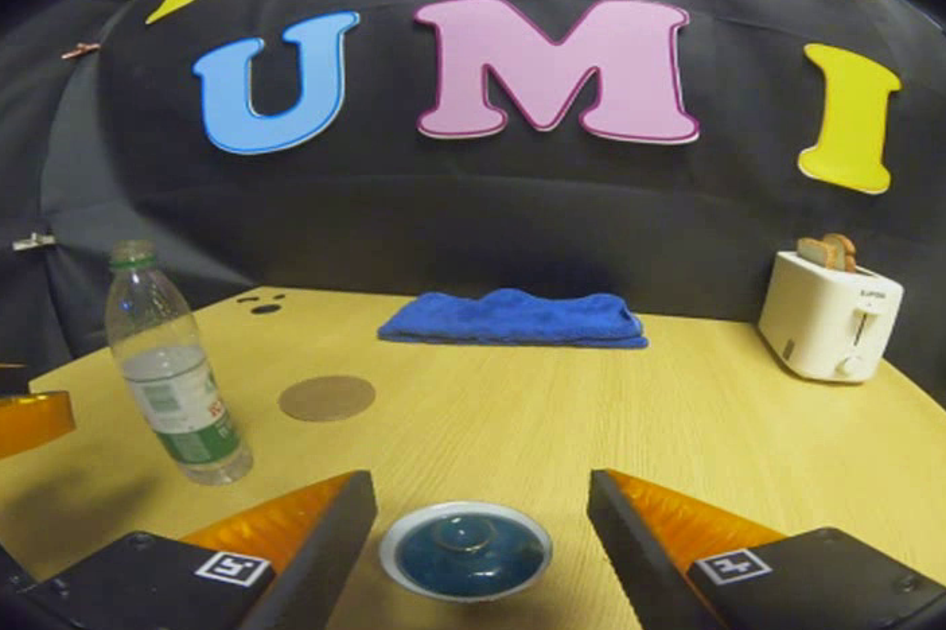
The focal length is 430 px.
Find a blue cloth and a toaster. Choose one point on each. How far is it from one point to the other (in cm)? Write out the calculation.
Blue cloth: at (513, 318), depth ≈ 58.8 cm
Toaster: at (830, 311), depth ≈ 36.9 cm
Difference across the image ≈ 35.0 cm
Depth difference = 58.8 - 36.9 = 21.9 cm
Distance = √(difference across the image² + depth difference²) = √(35.0² + 21.9²) = 41.3 cm
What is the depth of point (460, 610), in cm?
18.8
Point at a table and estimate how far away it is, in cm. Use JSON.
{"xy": [560, 424], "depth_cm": 37.6}
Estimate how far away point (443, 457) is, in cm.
33.6
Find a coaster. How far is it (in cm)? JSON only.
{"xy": [327, 397], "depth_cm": 43.0}
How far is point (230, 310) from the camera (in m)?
0.720
